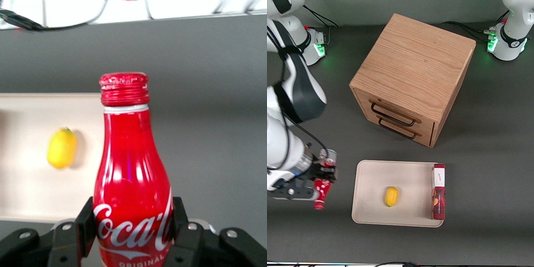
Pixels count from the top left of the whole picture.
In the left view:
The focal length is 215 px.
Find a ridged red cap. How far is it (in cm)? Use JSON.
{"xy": [124, 89], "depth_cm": 11.2}
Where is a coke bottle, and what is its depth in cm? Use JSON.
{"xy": [130, 192], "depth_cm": 11.4}
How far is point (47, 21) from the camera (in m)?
0.45
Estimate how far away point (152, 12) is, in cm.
43.4
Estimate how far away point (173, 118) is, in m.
0.43
